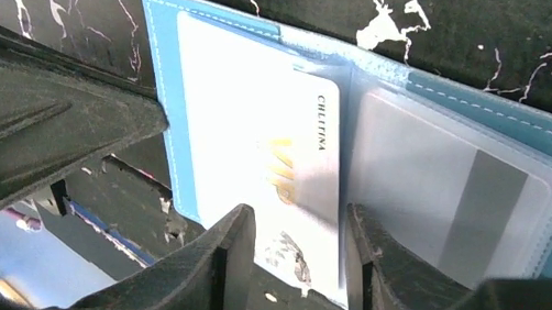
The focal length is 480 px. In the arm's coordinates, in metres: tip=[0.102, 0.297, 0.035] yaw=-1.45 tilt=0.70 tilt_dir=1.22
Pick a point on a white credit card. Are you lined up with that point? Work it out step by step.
White credit card: at (261, 108)
Spot straight below the gripper: (315, 198)
Offset right in the picture ≈ -0.023 m
Offset up in the picture ≈ 0.025 m
Picture right, in the arm's axes = (cos(yaw), sin(yaw)) = (cos(-1.45), sin(-1.45)) = (0.121, -0.993)
Picture up, in the arm's axes = (-sin(yaw), cos(yaw)) = (0.993, 0.121)
Move = offset right × picture right + offset up × picture up = -0.023 × (0.121, -0.993) + 0.025 × (0.993, 0.121) = (0.022, 0.026) m
Goal = tip + move = (0.102, 0.297) + (0.022, 0.026) = (0.124, 0.323) m
Distance to move = √(0.022² + 0.026²) = 0.034 m
Lined up (within 0.02 m)? 0.034 ≥ 0.02, so no
